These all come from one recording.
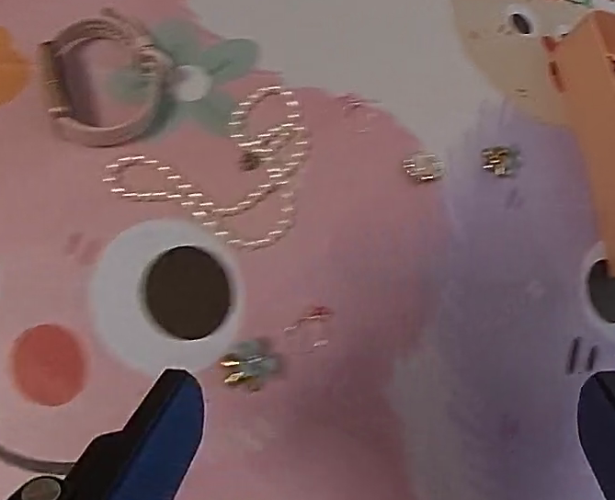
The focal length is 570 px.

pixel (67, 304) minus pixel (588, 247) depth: -90 millimeters
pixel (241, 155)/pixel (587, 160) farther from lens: Pixel (587, 160)
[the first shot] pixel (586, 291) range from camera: 308 millimeters
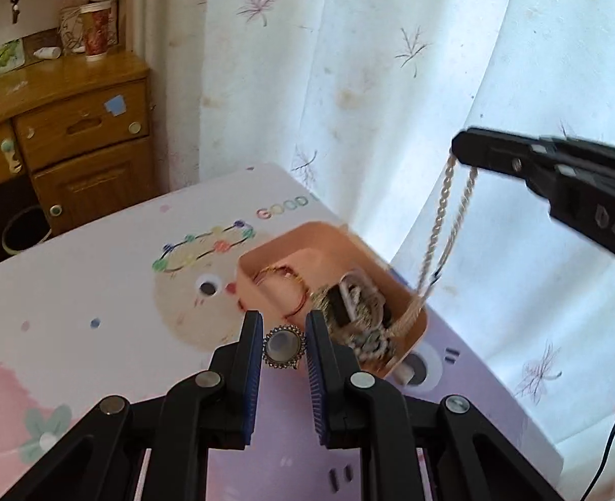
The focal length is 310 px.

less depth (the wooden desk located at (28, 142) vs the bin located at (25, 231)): The wooden desk
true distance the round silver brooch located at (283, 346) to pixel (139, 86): 713 millimeters
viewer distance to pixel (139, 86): 568 millimeters
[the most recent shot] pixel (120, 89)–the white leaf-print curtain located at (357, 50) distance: 562 millimeters
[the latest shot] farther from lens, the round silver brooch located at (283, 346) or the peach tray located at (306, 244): The peach tray
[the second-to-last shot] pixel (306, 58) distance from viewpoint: 293 millimeters
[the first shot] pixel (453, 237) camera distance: 290 millimeters
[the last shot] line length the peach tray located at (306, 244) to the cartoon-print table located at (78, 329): 276 millimeters
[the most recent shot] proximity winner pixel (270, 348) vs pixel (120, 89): Pixel (270, 348)
